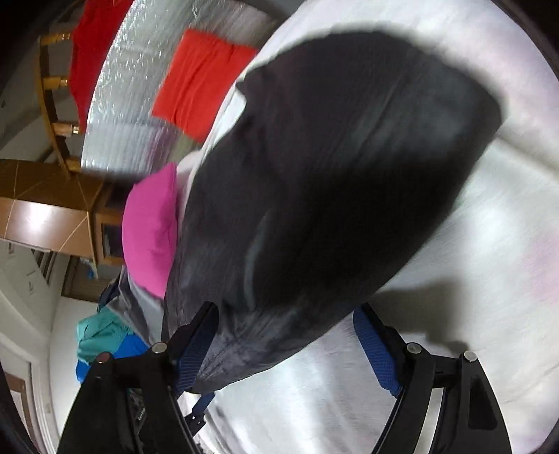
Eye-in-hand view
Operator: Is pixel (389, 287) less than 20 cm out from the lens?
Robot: yes
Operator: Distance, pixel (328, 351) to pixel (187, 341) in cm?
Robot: 9.1 cm
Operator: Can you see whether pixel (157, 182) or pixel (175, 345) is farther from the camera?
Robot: pixel (157, 182)
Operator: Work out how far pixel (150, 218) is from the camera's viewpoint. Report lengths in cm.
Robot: 47.1 cm
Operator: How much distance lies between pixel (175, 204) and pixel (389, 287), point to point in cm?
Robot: 54.3 cm
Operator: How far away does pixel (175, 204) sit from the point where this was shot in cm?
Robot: 50.7 cm
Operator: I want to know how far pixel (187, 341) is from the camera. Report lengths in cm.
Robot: 7.7 cm
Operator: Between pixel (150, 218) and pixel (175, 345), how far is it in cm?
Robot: 50.9 cm
